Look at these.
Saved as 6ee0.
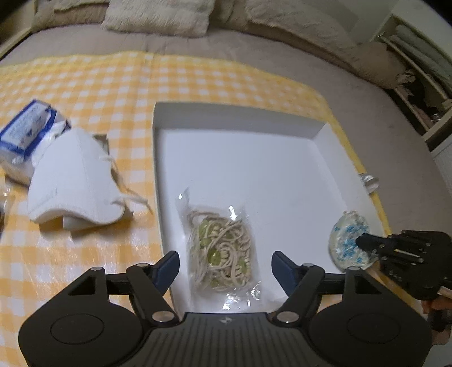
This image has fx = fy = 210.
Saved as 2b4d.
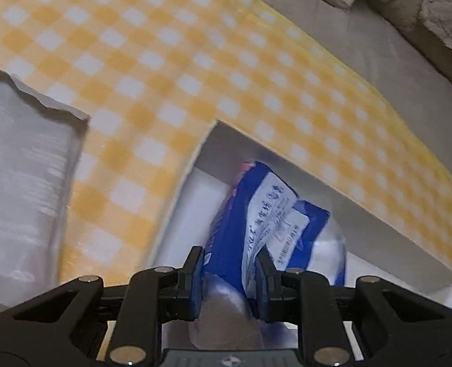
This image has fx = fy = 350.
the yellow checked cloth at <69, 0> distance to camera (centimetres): 25
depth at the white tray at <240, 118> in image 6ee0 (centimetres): 31
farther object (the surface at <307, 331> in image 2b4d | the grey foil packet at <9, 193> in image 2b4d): grey foil packet at <9, 193> in image 2b4d
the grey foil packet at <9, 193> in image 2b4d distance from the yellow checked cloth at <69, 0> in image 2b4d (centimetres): 20
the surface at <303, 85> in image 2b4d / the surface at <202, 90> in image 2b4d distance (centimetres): 14
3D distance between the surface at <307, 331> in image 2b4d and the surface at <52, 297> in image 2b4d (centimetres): 7
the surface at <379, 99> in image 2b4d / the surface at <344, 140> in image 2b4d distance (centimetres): 14
